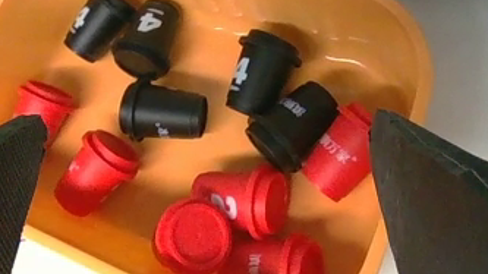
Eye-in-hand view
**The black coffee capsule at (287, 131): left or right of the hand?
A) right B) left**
A

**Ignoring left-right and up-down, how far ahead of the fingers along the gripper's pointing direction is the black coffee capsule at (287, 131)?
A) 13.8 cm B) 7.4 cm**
B

